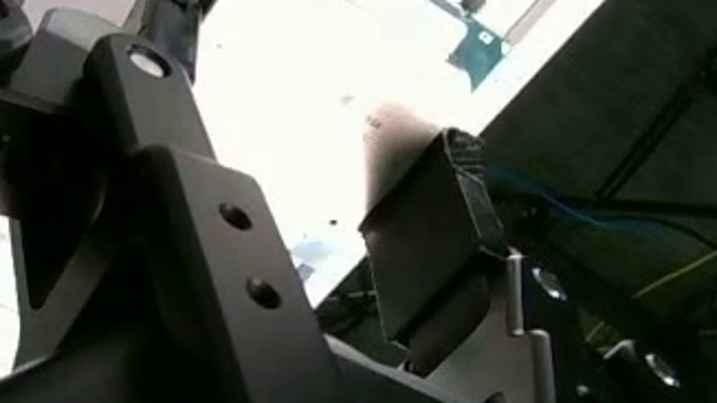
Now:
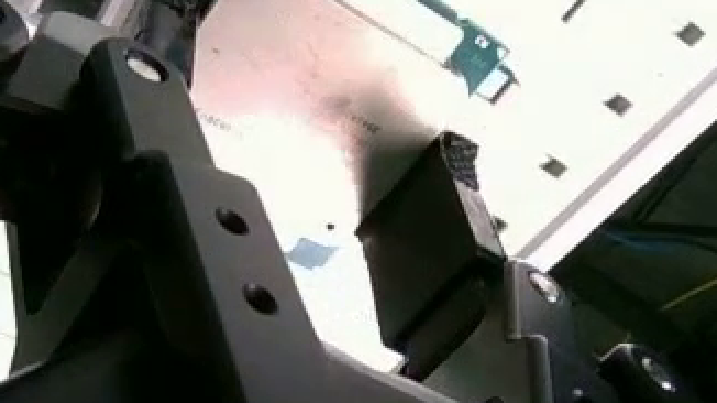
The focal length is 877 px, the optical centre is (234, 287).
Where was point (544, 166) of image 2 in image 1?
hidden
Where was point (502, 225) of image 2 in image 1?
hidden
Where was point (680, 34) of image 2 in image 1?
out of view
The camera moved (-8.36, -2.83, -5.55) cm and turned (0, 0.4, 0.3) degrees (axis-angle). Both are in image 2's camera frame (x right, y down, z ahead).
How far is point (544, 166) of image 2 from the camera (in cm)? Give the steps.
Same point in image 1: hidden, so can't triangulate
Depth by eye ~ 41.7 cm
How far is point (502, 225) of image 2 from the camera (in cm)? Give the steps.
Same point in image 1: hidden, so can't triangulate
Depth by eye ~ 43.4 cm
